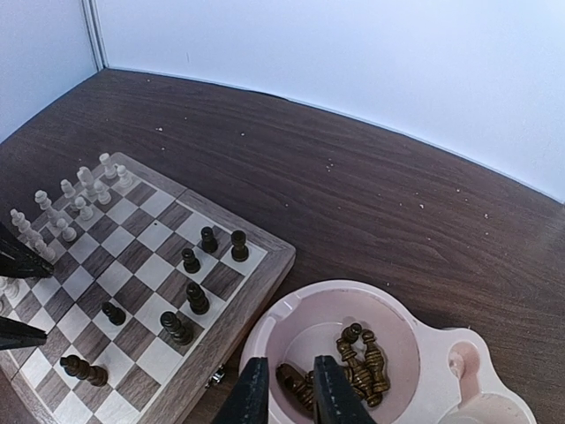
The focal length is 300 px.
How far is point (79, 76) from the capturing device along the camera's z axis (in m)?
0.614

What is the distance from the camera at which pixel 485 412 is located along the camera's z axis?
180 mm

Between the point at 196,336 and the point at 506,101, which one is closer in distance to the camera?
the point at 196,336

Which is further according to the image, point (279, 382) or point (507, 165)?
point (507, 165)

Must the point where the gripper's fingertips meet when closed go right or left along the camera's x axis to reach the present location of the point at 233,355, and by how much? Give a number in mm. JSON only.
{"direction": "left", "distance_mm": 48}

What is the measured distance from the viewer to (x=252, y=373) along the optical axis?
0.079 m

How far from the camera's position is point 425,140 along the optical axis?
0.503 metres

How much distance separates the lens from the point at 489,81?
381 mm

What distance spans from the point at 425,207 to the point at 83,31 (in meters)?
0.870

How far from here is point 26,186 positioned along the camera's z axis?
0.346 meters

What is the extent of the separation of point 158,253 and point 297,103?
372 mm

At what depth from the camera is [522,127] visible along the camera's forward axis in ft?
1.316

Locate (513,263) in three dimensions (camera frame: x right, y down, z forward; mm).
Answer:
(309, 73, 323)

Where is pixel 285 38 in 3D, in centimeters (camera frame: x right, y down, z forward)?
(-0.2, -30.4, 47.3)

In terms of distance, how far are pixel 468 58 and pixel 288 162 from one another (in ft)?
1.110

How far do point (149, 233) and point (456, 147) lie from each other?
516mm

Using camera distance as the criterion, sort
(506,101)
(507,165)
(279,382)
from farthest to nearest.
(507,165)
(506,101)
(279,382)

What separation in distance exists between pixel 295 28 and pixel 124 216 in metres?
0.405

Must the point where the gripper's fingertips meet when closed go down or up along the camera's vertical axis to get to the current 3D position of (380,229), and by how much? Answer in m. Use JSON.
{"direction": "up", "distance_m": 0.031}

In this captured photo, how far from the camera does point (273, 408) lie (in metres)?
0.173

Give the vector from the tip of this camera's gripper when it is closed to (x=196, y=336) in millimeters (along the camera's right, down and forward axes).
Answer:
(-77, 51, 134)

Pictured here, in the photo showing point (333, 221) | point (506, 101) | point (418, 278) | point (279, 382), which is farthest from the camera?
point (506, 101)

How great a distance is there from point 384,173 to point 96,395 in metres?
0.430

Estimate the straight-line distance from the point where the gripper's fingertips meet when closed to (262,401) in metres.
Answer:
0.022

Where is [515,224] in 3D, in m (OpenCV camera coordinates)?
(0.354, 0.023, 0.371)

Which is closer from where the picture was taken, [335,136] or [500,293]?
[500,293]

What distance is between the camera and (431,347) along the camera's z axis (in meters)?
0.204
